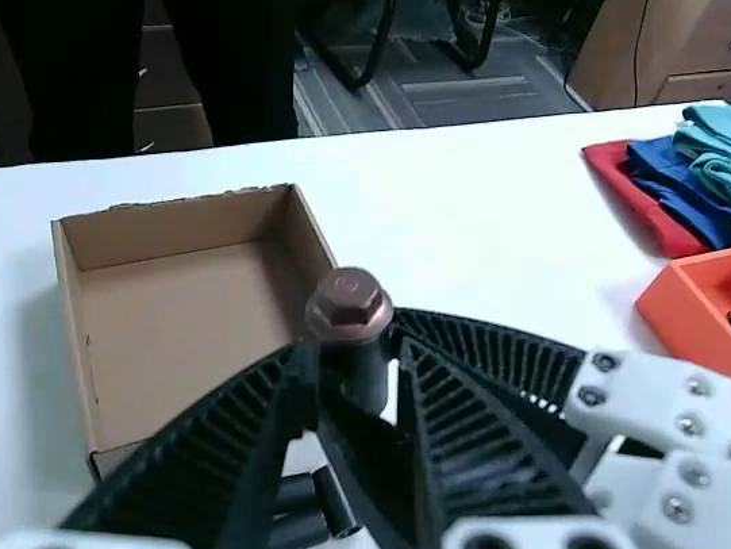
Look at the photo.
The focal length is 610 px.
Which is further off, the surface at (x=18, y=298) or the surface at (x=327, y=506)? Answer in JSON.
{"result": "surface at (x=18, y=298)"}
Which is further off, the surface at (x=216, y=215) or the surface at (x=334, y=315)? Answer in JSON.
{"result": "surface at (x=216, y=215)"}
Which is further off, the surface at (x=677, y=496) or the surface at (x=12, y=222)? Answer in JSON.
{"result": "surface at (x=12, y=222)"}
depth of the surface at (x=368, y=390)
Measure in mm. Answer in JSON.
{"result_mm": 170}
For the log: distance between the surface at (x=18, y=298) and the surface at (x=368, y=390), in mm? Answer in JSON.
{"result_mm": 315}
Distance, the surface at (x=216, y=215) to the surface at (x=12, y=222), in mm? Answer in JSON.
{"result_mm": 150}
